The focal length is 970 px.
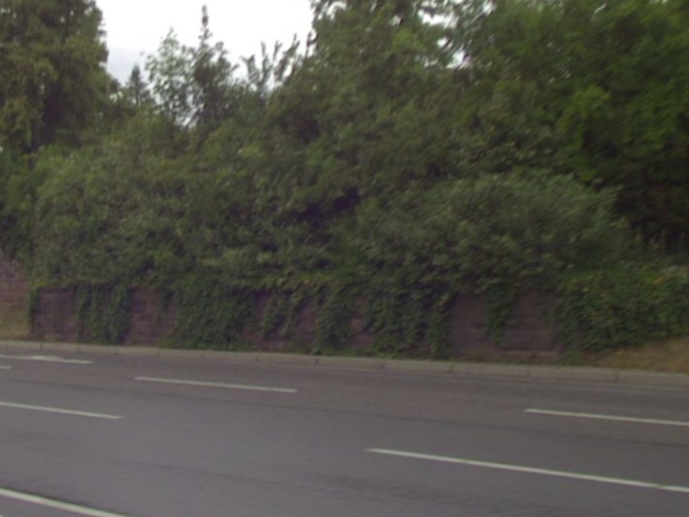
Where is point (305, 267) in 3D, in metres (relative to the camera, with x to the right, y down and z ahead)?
(-0.76, 0.16, 18.23)

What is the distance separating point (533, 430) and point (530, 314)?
5.22 metres

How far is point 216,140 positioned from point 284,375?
811cm

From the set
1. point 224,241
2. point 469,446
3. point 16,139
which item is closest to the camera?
point 469,446

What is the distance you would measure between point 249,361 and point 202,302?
1.89 meters

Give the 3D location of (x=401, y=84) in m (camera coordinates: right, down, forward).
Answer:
(1.08, -3.46, 20.56)

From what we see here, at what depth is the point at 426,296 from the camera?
16589 mm

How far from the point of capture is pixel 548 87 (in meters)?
18.6

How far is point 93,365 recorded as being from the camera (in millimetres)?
18505

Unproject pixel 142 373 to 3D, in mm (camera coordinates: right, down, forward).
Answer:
(-3531, 1973, 16773)

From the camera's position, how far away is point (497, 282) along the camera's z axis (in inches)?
629

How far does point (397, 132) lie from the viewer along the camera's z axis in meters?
18.3

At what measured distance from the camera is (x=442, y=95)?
18175 millimetres

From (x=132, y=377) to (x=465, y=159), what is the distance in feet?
22.2

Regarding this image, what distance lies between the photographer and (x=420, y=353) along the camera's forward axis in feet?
54.4

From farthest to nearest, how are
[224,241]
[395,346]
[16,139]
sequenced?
[16,139] → [224,241] → [395,346]

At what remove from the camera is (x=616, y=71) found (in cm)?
1782

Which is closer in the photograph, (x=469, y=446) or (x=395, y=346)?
(x=469, y=446)

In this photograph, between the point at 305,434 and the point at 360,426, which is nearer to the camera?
the point at 305,434

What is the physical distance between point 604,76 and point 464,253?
4.47m

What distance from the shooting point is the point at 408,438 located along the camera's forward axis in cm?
990

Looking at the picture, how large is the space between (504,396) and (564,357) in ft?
6.99

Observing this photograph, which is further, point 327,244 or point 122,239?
point 122,239
